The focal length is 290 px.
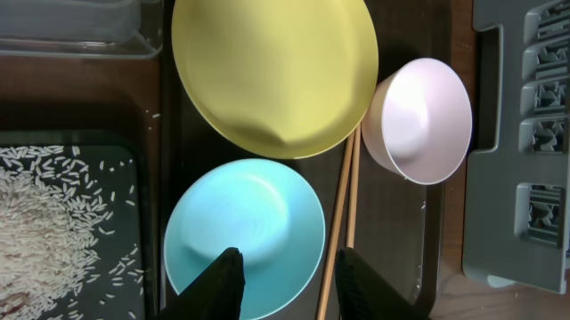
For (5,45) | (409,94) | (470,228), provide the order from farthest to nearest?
(470,228) > (409,94) > (5,45)

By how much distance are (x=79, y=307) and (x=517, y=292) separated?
54.8 centimetres

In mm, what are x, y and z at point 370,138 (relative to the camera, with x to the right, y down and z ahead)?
(80, -21, 278)

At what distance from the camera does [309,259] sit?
0.234m

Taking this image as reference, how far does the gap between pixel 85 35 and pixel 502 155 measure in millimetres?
420

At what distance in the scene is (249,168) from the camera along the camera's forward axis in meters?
0.221

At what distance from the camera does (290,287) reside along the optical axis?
23.2cm

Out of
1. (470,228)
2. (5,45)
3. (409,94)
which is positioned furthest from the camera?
(470,228)

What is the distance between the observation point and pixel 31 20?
18.3 cm

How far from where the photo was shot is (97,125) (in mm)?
209

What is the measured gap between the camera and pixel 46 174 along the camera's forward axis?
19.6cm

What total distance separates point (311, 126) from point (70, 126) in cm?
19.0

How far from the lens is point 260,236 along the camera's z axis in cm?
25.6

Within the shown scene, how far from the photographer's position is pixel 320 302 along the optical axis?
287mm

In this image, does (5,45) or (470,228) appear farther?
(470,228)

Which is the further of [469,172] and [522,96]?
[469,172]

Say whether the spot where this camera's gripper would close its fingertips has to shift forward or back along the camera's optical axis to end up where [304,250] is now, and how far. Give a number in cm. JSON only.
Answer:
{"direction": "forward", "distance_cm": 14.4}

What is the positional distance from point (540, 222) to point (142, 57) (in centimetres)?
41.3

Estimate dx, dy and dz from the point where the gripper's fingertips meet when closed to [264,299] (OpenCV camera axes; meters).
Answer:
(-0.017, 0.077, 0.135)

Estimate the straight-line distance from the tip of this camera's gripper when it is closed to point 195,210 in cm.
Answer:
15.4

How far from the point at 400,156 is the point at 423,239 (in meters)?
0.108

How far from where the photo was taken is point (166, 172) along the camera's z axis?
228 mm

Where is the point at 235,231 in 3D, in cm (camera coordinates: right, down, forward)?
(-4.4, 6.1, 24.8)

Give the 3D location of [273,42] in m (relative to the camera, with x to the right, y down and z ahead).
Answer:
(-0.012, -0.105, 0.255)

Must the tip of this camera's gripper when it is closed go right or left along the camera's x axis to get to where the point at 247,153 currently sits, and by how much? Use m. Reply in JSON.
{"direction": "left", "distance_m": 0.034}

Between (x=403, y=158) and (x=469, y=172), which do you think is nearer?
(x=403, y=158)

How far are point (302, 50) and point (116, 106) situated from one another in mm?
163
